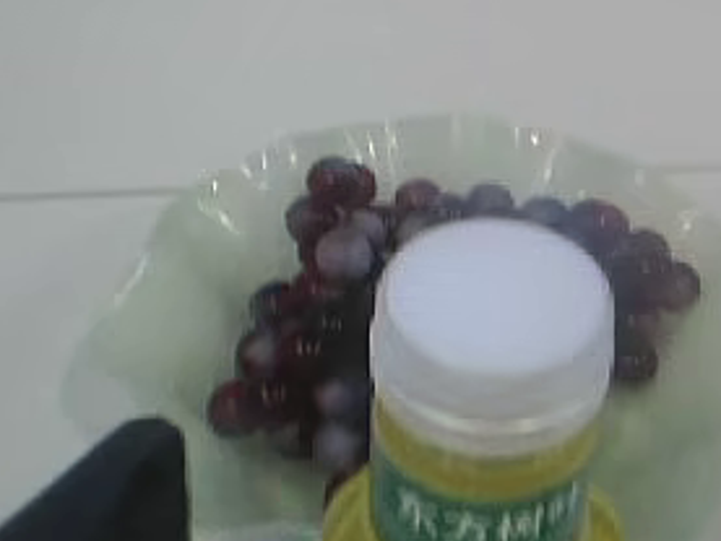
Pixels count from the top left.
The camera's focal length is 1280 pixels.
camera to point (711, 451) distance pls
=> 15.4 inches, roughly.
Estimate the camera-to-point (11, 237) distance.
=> 21.0 inches.
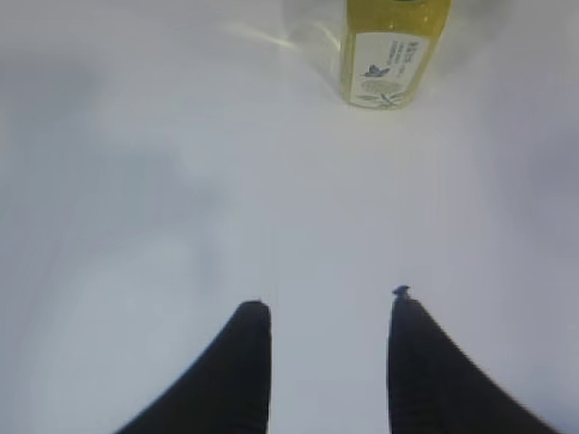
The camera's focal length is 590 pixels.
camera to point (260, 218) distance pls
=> 17.6 inches, roughly.
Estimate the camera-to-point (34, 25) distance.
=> 19.0 inches.
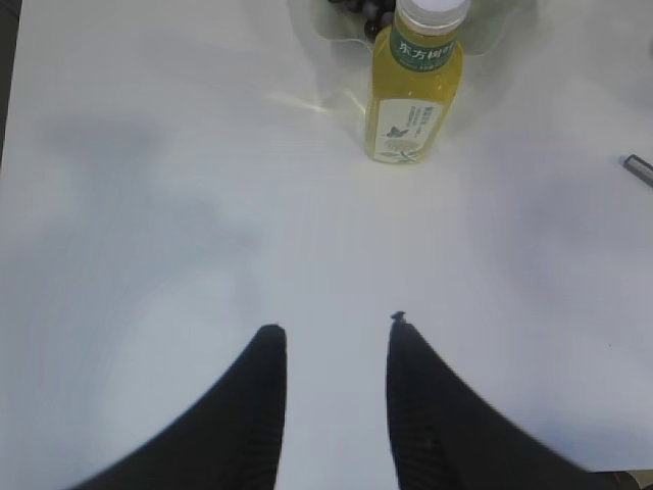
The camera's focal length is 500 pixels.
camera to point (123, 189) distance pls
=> 18.3 inches, roughly.
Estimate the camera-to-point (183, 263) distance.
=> 17.6 inches.
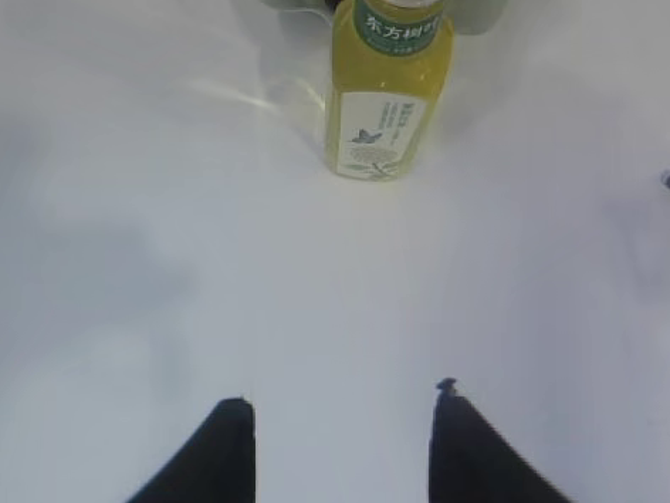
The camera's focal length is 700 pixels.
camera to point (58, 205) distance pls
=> 18.1 inches, roughly.
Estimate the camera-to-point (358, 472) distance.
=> 16.7 inches.
